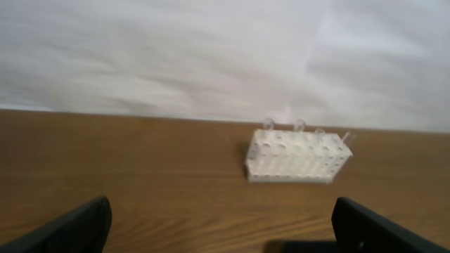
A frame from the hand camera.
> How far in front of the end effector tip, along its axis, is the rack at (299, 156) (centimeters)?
Along the tool axis, the rack at (299, 156) sits beyond the tool tip by 28.3 cm.
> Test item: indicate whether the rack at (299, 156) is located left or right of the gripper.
To bring the tool in line with the rack at (299, 156), nudge it right.
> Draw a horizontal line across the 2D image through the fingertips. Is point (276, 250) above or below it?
In the 2D image, point (276, 250) is below the fingertips.
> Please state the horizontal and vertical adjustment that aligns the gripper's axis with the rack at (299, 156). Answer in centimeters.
To center the rack at (299, 156) on the tool axis, the gripper moves 12.5 cm to the right and 15.7 cm down.
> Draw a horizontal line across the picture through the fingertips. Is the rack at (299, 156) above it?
Yes.
